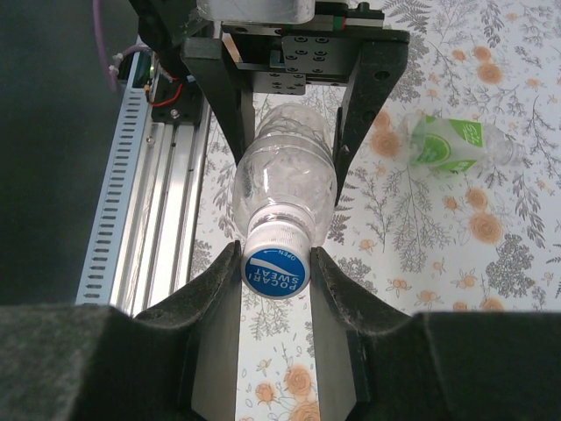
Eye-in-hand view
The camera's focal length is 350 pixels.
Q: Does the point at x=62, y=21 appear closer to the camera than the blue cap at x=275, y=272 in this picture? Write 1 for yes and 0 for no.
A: 0
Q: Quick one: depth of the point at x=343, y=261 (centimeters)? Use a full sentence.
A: Along the camera's viewing axis, the point at x=343, y=261 is 43.3 centimeters out.
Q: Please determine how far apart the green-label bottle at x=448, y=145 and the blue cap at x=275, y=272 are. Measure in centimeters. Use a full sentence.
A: Going straight from the green-label bottle at x=448, y=145 to the blue cap at x=275, y=272 covers 39.3 centimeters.
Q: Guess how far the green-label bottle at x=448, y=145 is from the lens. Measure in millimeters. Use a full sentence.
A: The range from the camera to the green-label bottle at x=448, y=145 is 428 millimeters.
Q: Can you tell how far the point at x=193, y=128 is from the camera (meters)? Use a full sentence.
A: The camera is separated from the point at x=193, y=128 by 0.498 meters.
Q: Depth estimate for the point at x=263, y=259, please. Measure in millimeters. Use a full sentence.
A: From the lens, the point at x=263, y=259 is about 124 millimeters away.
